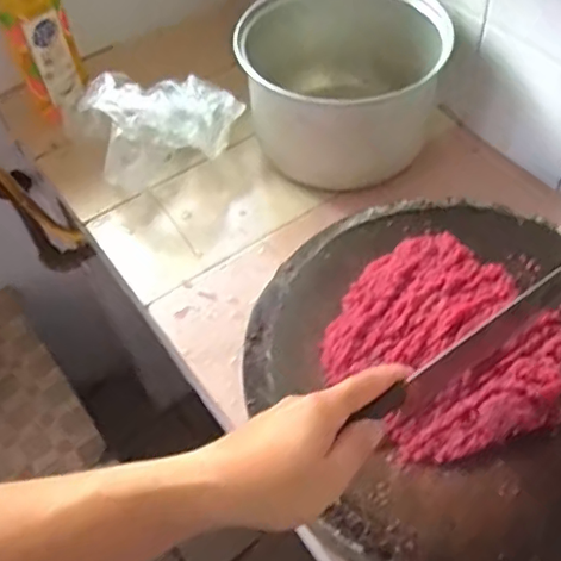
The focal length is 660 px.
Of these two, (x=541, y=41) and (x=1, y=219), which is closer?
(x=541, y=41)

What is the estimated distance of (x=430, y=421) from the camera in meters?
0.55

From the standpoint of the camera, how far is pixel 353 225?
0.68 metres

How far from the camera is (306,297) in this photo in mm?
630

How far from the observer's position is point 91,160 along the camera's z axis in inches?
32.59

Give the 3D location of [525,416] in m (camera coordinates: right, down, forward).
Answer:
(0.199, 0.110, 0.541)

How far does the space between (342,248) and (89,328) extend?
86.3cm

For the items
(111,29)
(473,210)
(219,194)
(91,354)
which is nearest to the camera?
(473,210)

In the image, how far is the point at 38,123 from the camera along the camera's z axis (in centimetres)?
102.5

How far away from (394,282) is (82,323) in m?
0.91

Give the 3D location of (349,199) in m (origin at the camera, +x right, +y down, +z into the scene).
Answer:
(0.082, -0.097, 0.793)

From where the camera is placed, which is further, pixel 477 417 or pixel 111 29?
pixel 111 29

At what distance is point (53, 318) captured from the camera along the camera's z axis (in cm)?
132.4

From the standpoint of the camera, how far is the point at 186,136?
75.2 cm

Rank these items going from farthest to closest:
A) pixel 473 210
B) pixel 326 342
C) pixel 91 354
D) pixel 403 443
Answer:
1. pixel 91 354
2. pixel 473 210
3. pixel 326 342
4. pixel 403 443

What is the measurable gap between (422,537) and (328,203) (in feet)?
1.33

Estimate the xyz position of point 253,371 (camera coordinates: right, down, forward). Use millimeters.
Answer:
(-24, 81, 592)

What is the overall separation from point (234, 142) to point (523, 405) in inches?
19.16

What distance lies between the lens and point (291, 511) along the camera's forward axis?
1.284 feet

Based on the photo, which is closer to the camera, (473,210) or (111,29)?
(473,210)

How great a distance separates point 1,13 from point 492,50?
0.58 metres

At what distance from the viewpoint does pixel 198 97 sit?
0.78 m

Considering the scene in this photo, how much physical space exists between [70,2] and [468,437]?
857 mm
